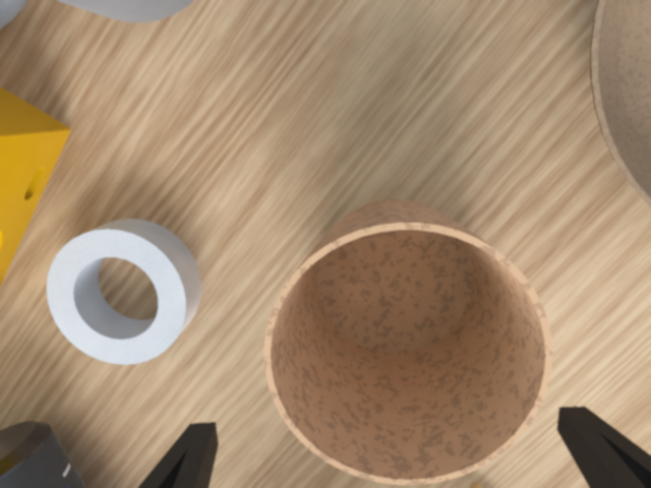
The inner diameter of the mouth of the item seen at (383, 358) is 69 millimeters.
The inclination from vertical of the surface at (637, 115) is 90 deg.
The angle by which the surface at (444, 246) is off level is 0 deg.
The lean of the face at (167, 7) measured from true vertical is 0 deg.
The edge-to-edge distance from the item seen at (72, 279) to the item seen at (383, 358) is 44 millimeters.
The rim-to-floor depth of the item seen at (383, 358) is 65 millimeters.
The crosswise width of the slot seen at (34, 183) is 6 millimeters.
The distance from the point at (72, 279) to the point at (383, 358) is 118 millimeters.
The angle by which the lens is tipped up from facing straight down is 15 deg.
